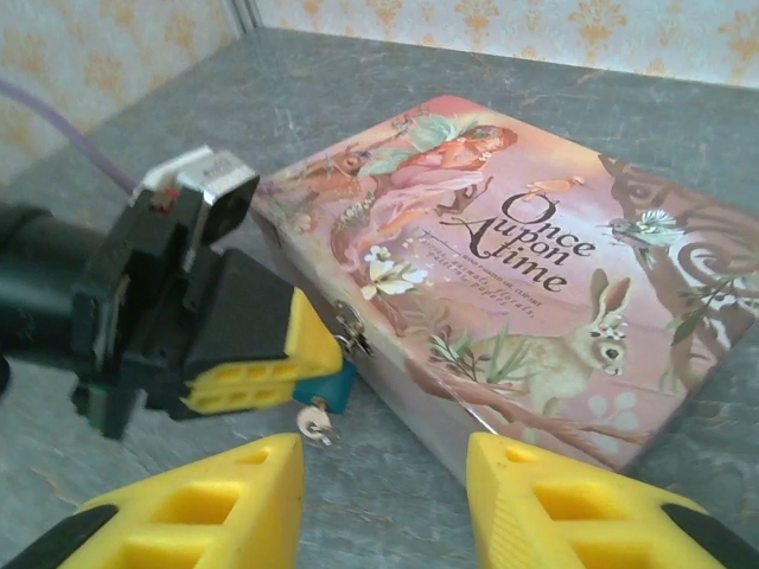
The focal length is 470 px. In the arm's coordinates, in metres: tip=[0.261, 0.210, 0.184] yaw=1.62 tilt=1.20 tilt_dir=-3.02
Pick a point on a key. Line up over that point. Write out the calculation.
Key: pixel (314, 422)
Spot straight below the gripper: (431, 550)
Error right in the image ≈ -0.052 m
Error up in the image ≈ 0.059 m
Image right, in the arm's axes = (cos(yaw), sin(yaw)) = (cos(1.62), sin(1.62)) = (-0.049, 0.999)
Image up, in the arm's axes = (-sin(yaw), cos(yaw)) = (-0.999, -0.049)
Move = error right * image right + error up * image up = -0.052 * (-0.049, 0.999) + 0.059 * (-0.999, -0.049) = (-0.056, -0.055) m
New position = tip + move = (0.261, 0.210) + (-0.056, -0.055) = (0.205, 0.155) m
Length of the move = sqrt((-0.056)^2 + (-0.055)^2) = 0.078 m
Lined up already (within 0.02 m)? 0.078 >= 0.02, so no
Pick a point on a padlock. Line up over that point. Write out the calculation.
Padlock: pixel (329, 389)
Spot straight below the gripper: (431, 550)
Error right in the image ≈ -0.044 m
Error up in the image ≈ 0.069 m
Image right, in the arm's axes = (cos(yaw), sin(yaw)) = (cos(1.62), sin(1.62)) = (-0.049, 0.999)
Image up, in the arm's axes = (-sin(yaw), cos(yaw)) = (-0.999, -0.049)
Move = error right * image right + error up * image up = -0.044 * (-0.049, 0.999) + 0.069 * (-0.999, -0.049) = (-0.067, -0.047) m
New position = tip + move = (0.261, 0.210) + (-0.067, -0.047) = (0.194, 0.163) m
Length of the move = sqrt((-0.067)^2 + (-0.047)^2) = 0.082 m
Lined up already (within 0.02 m)? 0.082 >= 0.02, so no
